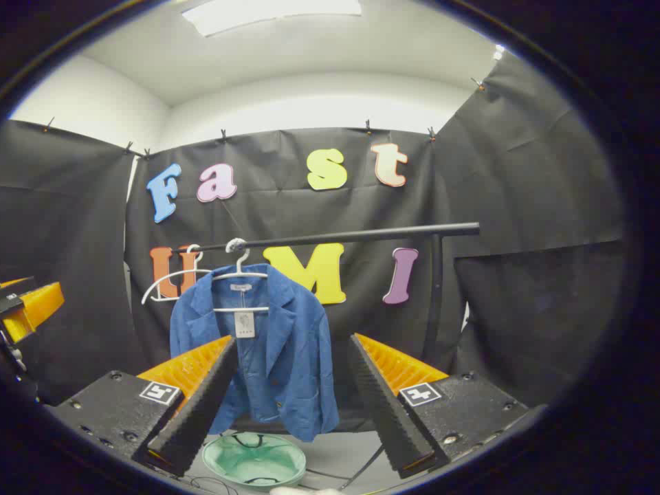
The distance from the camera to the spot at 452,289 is 98.1 cm.
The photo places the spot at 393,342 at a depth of 95.3 cm.
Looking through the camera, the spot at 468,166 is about 88.6 cm away.
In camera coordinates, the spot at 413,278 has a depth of 99.9 cm.
